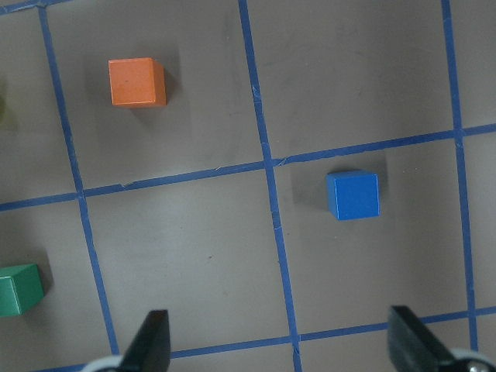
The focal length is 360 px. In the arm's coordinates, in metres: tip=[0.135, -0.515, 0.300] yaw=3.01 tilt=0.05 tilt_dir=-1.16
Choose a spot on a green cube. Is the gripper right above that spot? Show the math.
Green cube: pixel (21, 290)
Where the gripper would land: (266, 214)
Gap right in the picture ≈ -0.305 m
Gap up in the picture ≈ -0.082 m
Picture right, in the arm's axes = (cos(yaw), sin(yaw)) = (cos(3.01), sin(3.01)) = (-0.991, 0.131)
Picture up, in the arm's axes = (-sin(yaw), cos(yaw)) = (-0.131, -0.991)
Move = gap right · picture right + gap up · picture up = -0.305 · (-0.991, 0.131) + (-0.082) · (-0.131, -0.991) = (0.313, 0.041) m
Goal = tip + move = (0.135, -0.515) + (0.313, 0.041) = (0.448, -0.474) m
Distance to move = √(0.313² + 0.041²) = 0.316 m
Lined up (within 0.02 m)? 0.316 ≥ 0.02, so no
